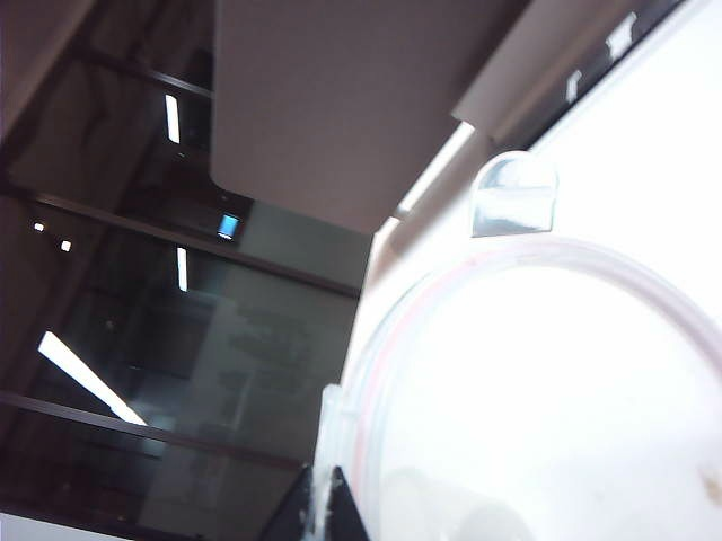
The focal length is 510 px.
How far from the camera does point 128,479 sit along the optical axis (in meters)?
2.48

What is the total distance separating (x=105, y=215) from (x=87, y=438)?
1.17 metres

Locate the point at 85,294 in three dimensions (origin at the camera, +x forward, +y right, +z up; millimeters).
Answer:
(2754, -1507, -138)

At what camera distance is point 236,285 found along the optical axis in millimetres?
2920

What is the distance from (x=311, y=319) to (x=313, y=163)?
2268mm

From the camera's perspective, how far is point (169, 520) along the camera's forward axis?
241.3cm

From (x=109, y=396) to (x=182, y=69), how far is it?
2.05m

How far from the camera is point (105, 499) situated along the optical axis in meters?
2.43

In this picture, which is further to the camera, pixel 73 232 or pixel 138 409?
pixel 73 232

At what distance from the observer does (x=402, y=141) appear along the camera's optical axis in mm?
684

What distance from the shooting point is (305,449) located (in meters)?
2.70

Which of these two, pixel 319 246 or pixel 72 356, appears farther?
pixel 319 246

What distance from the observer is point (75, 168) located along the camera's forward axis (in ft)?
9.93

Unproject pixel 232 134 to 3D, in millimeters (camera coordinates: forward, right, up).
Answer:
(717, -188, 187)

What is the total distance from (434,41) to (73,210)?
2806 mm

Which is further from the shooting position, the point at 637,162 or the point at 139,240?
the point at 139,240

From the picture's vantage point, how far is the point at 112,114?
324.6cm
